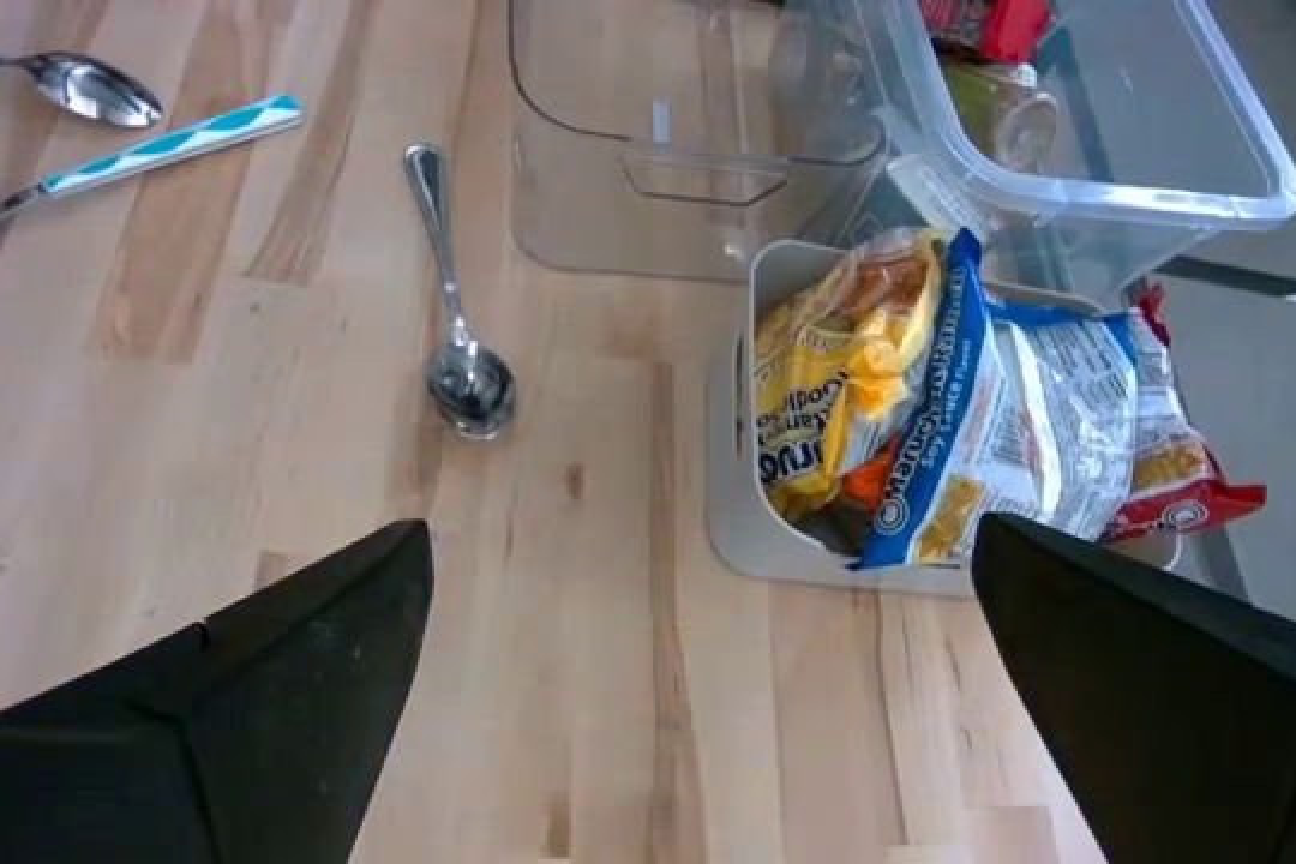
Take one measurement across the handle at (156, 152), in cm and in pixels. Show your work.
Physical span ≈ 12.0 cm
Edges: (45, 190), (298, 106)
Span in pixels = √((298 − 45)² + (190 − 106)²) = 267 px
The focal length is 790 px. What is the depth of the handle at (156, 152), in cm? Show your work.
Depth = focal length × physical span / span in pixels = 790 × 12.0 / 267 = 35.5 cm
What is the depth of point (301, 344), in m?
0.356
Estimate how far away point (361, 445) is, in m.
0.344
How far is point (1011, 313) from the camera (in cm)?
33.3
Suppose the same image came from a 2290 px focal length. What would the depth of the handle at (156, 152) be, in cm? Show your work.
Depth = focal length × physical span / span in pixels = 2290 × 12.0 / 267 = 102.9 cm
